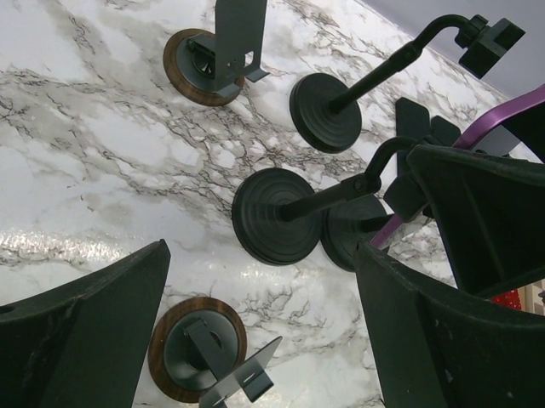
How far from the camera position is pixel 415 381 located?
8.6cm

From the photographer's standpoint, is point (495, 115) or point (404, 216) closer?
point (495, 115)

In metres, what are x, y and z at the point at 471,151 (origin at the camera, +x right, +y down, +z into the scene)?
(0.090, -0.026, 0.152)

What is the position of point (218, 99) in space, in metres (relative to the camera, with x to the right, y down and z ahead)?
(-0.063, -0.123, 0.374)

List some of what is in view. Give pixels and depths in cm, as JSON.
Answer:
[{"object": "purple phone", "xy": [497, 127], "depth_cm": 14.8}]

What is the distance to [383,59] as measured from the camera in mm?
550

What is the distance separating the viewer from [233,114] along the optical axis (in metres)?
0.388

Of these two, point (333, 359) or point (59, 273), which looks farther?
point (333, 359)

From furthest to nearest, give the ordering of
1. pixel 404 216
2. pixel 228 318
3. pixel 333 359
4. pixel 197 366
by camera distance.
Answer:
pixel 333 359 → pixel 228 318 → pixel 197 366 → pixel 404 216

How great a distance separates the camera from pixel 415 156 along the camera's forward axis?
0.561 ft

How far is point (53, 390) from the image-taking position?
2.90 inches

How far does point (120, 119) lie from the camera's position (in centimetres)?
32.5

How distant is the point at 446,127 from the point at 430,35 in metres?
0.312

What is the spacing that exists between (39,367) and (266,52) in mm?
435

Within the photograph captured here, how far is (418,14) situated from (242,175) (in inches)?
18.41

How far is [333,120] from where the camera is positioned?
0.438 metres

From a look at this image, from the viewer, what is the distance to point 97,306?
0.091 metres

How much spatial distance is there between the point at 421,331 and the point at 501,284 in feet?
0.264
